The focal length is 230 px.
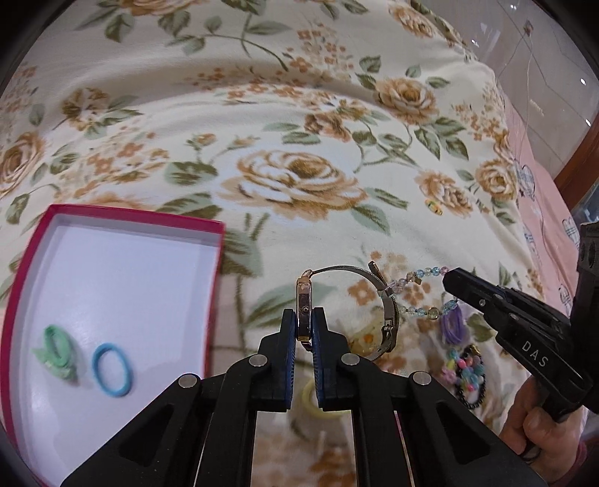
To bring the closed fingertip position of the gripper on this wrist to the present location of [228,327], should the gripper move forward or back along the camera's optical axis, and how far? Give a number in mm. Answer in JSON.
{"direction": "forward", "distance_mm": 31}

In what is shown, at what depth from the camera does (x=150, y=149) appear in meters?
0.228

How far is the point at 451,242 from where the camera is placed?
0.275 meters

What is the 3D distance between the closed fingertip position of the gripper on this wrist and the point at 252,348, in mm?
56

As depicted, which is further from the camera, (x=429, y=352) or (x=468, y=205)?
(x=468, y=205)

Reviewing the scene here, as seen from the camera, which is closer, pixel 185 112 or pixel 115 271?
pixel 115 271

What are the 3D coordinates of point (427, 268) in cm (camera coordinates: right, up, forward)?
(14.0, -1.3, 23.5)

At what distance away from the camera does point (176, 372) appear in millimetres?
131

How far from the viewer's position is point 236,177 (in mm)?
235

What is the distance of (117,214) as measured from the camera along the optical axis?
0.155 metres

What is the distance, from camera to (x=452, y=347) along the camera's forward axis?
19.0cm

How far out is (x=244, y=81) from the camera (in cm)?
32.2

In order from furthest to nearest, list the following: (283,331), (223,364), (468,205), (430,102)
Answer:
1. (430,102)
2. (468,205)
3. (223,364)
4. (283,331)

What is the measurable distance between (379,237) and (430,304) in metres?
0.092

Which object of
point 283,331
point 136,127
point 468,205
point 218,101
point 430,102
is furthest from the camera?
point 430,102

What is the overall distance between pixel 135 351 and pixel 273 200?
18.9cm

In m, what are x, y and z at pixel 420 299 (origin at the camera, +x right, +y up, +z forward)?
(0.121, -0.044, 0.215)

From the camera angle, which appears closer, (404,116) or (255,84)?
(255,84)

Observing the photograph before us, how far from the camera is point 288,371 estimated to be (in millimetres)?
78

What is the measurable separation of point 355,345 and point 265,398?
127mm

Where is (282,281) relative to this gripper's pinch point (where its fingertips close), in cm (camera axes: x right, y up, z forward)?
(-1.7, 1.4, 6.1)

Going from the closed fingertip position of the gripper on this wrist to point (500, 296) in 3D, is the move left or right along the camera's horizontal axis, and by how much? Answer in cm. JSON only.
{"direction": "right", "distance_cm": 13.9}

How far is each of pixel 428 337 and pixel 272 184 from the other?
226mm

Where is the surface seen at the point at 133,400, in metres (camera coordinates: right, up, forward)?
(-0.121, -0.102, 0.106)

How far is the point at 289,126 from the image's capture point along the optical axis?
1.030 ft

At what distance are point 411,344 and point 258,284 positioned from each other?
5.88 inches
